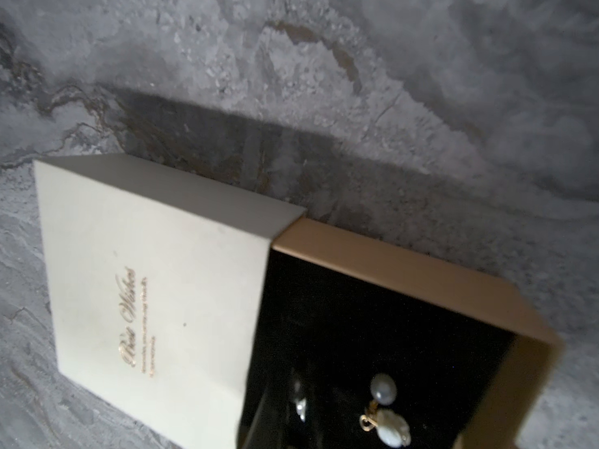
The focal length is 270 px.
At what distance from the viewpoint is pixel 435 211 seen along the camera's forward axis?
0.299 feet

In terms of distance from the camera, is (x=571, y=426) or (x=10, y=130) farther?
(x=10, y=130)

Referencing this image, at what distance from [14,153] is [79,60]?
74 mm

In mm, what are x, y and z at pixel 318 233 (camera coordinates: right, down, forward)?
(6, 3, 92)

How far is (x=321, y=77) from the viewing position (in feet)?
0.303

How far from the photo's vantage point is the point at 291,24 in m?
0.091

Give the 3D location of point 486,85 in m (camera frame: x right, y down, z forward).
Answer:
(0.054, -0.038, 0.079)

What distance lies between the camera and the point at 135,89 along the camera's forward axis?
0.382 ft

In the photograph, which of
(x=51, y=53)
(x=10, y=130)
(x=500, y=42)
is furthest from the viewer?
(x=10, y=130)

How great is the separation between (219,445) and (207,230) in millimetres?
75

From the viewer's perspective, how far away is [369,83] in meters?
0.088

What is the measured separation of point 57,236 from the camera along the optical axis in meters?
0.101

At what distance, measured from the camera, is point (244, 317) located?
0.081 m

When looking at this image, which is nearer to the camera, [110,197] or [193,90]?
[110,197]

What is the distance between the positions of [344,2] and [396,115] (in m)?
0.036

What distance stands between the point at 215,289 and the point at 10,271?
19.6 cm

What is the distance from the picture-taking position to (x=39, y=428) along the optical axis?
0.742 ft

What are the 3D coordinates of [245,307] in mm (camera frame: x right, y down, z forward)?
(-16, 23, 80)

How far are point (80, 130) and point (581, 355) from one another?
21.8 centimetres

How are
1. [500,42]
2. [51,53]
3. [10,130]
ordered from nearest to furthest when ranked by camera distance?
[500,42], [51,53], [10,130]

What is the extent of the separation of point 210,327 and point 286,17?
98mm

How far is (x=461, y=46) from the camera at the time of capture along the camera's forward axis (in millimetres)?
78
